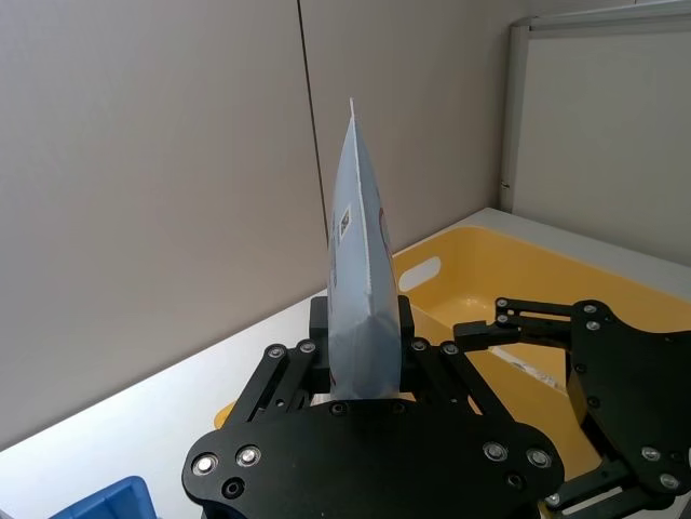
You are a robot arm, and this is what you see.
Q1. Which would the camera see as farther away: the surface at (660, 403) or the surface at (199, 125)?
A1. the surface at (199, 125)

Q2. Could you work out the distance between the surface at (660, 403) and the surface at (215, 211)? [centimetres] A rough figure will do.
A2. approximately 48cm

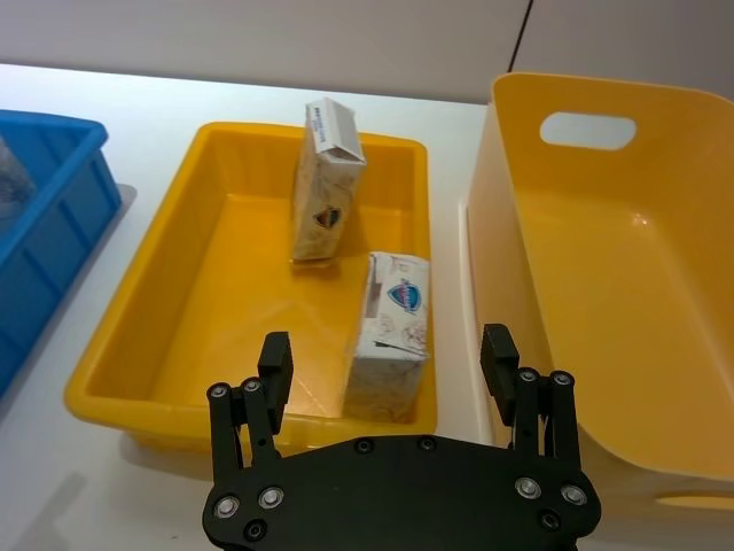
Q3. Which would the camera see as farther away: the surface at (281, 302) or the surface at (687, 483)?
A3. the surface at (281, 302)

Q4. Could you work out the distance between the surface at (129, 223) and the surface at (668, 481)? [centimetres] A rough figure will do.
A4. approximately 40cm

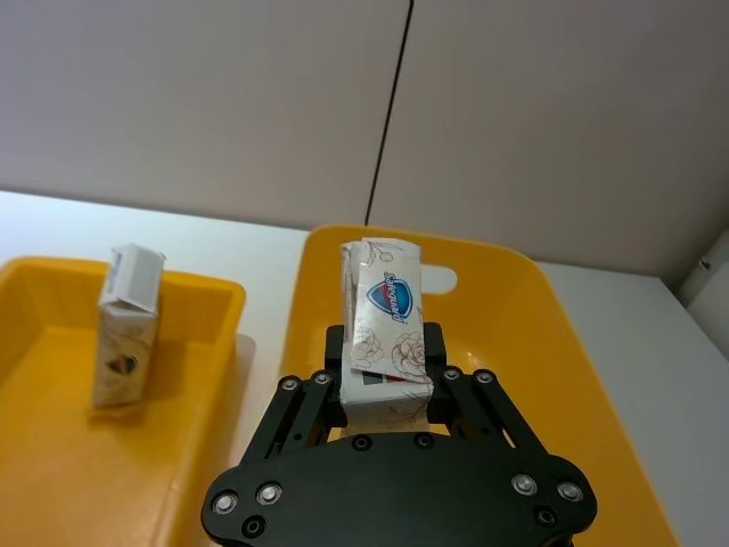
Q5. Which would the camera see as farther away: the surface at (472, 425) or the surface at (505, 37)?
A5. the surface at (505, 37)

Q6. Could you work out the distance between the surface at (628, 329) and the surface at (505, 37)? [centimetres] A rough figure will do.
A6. approximately 37cm

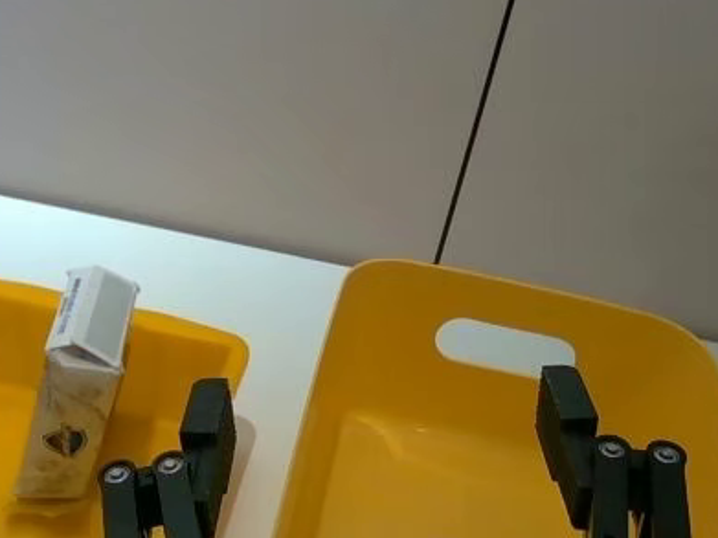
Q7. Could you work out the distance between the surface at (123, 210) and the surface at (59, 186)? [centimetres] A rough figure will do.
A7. approximately 5cm

